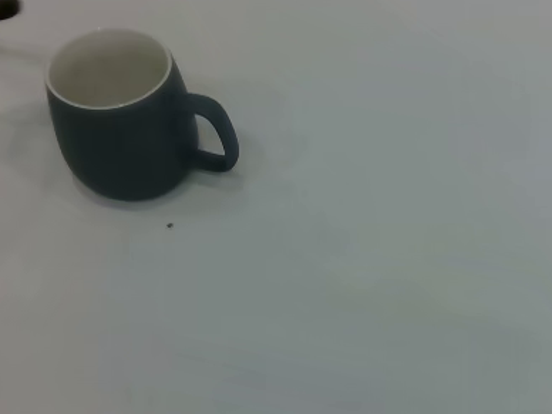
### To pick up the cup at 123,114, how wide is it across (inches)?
3.7 in.

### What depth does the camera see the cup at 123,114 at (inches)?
20.9 in.

